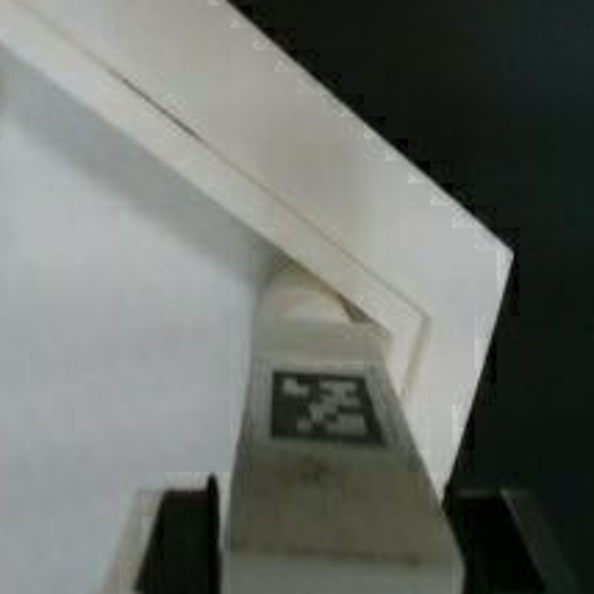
Identify the one closer to the camera: point [303, 315] or point [575, 362]. Point [303, 315]
Identify the one closer to the camera: point [525, 340] or point [131, 251]. Point [131, 251]
Identify the one closer to the camera: point [195, 270] or point [567, 406]. Point [195, 270]
